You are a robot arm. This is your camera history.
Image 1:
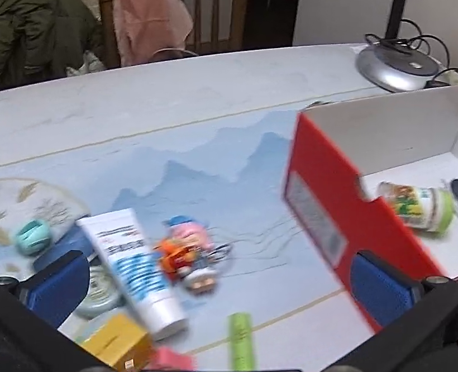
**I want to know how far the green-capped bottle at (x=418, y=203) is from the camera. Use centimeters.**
38.9

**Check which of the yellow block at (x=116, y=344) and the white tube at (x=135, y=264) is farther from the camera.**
white tube

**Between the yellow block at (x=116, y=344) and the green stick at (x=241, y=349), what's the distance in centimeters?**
9.3

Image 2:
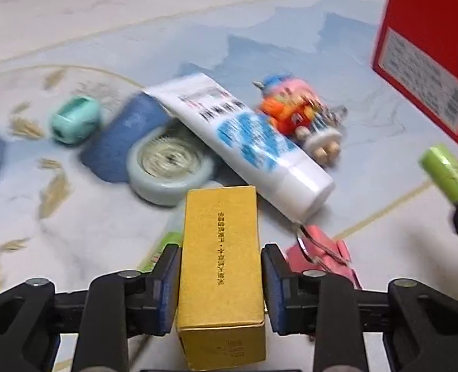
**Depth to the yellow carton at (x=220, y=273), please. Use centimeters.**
13.1

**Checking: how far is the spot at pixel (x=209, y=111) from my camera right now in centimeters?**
23.8

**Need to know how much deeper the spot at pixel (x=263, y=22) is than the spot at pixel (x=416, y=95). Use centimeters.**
8.8

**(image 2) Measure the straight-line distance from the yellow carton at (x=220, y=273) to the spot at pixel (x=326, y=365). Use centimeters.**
6.9

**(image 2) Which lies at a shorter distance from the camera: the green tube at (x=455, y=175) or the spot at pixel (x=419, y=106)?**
green tube at (x=455, y=175)

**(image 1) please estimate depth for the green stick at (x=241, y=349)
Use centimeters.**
29.9

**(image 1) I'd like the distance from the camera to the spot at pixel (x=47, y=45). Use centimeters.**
109.2

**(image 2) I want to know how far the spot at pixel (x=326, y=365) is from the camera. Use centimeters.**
6.6

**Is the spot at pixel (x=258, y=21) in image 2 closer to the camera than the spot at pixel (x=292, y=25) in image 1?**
yes

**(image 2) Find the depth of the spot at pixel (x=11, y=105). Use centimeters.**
29.3

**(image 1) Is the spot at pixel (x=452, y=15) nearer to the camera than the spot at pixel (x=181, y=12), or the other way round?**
spot at pixel (x=452, y=15)

